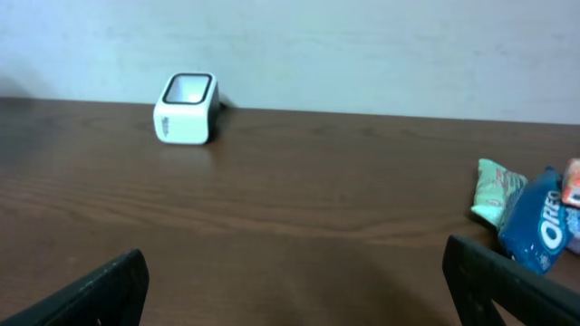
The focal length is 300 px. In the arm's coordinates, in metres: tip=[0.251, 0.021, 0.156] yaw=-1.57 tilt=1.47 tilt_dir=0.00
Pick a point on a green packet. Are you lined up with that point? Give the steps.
Green packet: pixel (500, 181)
Spot straight below the gripper: below the image
Error right in the image: about 0.263 m
Error up in the image: about 0.236 m
Image right, in the arm's axes = (cos(yaw), sin(yaw)) = (cos(-1.57), sin(-1.57)) = (0.001, -1.000)
Image up, in the arm's axes = (-sin(yaw), cos(yaw)) = (1.000, 0.001)
Move = error right * image right + error up * image up = 0.263 * (0.001, -1.000) + 0.236 * (1.000, 0.001) = (0.236, -0.263) m
Goal = tip + move = (0.251, 0.021) + (0.236, -0.263) = (0.487, -0.242) m
Distance to move = sqrt(0.236^2 + (-0.263)^2) = 0.353 m
Lined up (within 0.02 m)? 0.353 >= 0.02, so no
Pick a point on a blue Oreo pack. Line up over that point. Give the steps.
Blue Oreo pack: pixel (536, 234)
Spot straight below the gripper: below the image
Error right in the image: about 0.236 m
Error up in the image: about 0.140 m
Image right, in the arm's axes = (cos(yaw), sin(yaw)) = (cos(-1.57), sin(-1.57)) = (0.001, -1.000)
Image up, in the arm's axes = (-sin(yaw), cos(yaw)) = (1.000, 0.001)
Move = error right * image right + error up * image up = 0.236 * (0.001, -1.000) + 0.140 * (1.000, 0.001) = (0.140, -0.236) m
Goal = tip + move = (0.251, 0.021) + (0.140, -0.236) = (0.391, -0.215) m
Distance to move = sqrt(0.140^2 + (-0.236)^2) = 0.274 m
Lined up before the move (within 0.02 m)? 0.274 >= 0.02, so no
